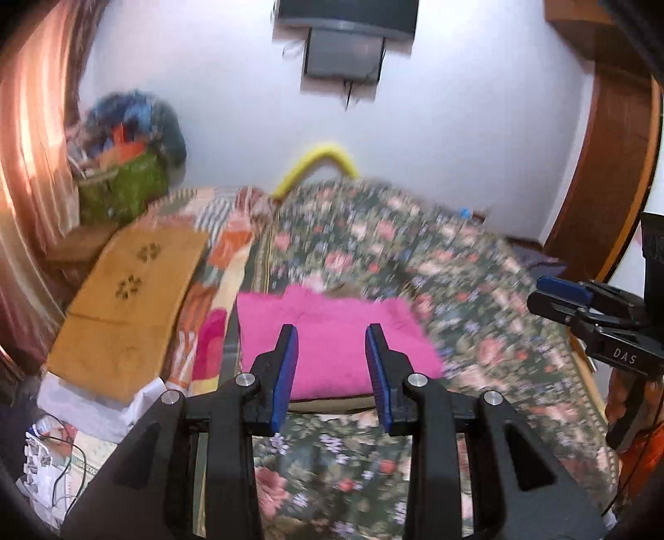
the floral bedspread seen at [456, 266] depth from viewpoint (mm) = 522
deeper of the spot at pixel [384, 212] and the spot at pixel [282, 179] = spot at pixel [282, 179]
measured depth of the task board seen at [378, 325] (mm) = not in the image
